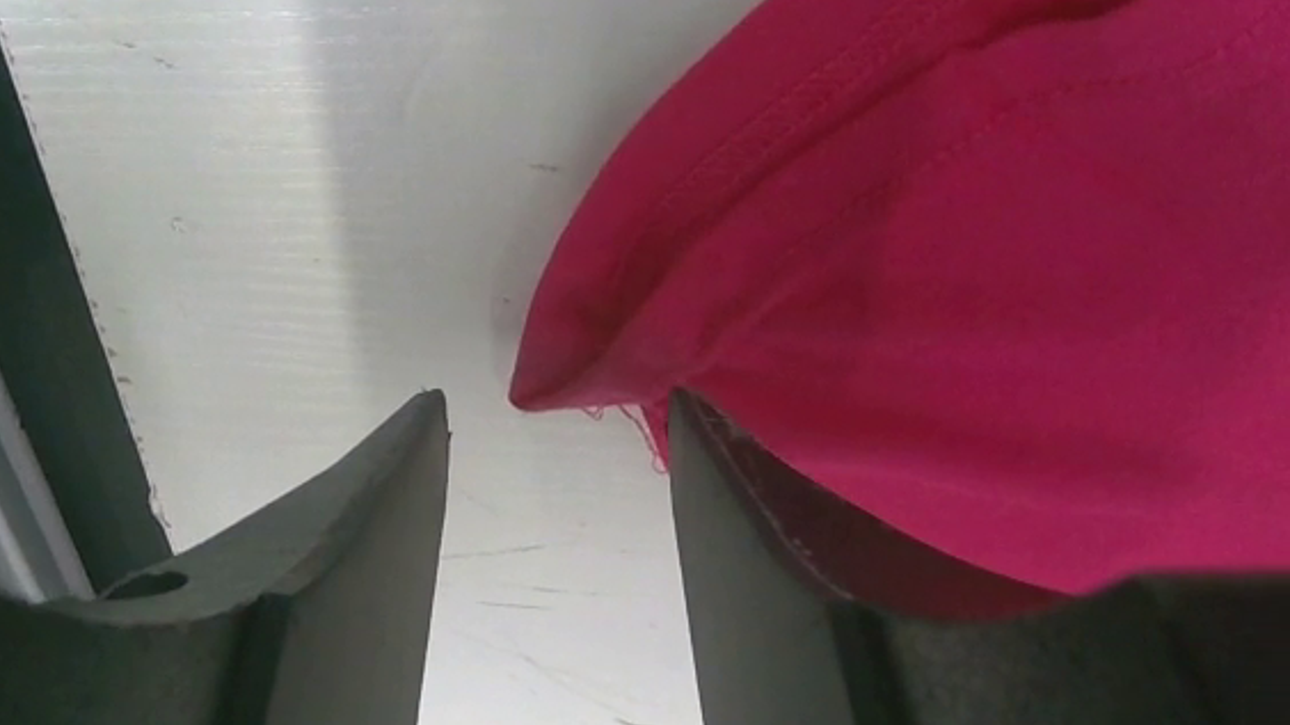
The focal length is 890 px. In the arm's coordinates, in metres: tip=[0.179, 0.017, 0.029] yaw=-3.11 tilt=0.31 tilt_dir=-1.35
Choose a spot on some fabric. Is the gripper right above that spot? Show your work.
Fabric: at (952, 225)
Spot straight below the gripper: (554, 369)
Offset right in the image ~ 0.064 m
Offset up in the image ~ 0.029 m
Image right, in the arm's axes = (cos(yaw), sin(yaw)) = (cos(-3.11), sin(-3.11)) = (-1.000, -0.032)
Image up, in the arm's axes = (-sin(yaw), cos(yaw)) = (0.032, -1.000)
Move = offset right * image right + offset up * image up = 0.064 * (-1.000, -0.032) + 0.029 * (0.032, -1.000) = (-0.063, -0.031) m
Target = tip + move = (0.179, 0.017) + (-0.063, -0.031) = (0.116, -0.014) m
Length of the move = sqrt((-0.063)**2 + (-0.031)**2) = 0.070 m
Lined up (within 0.02 m)? 0.070 >= 0.02, so no
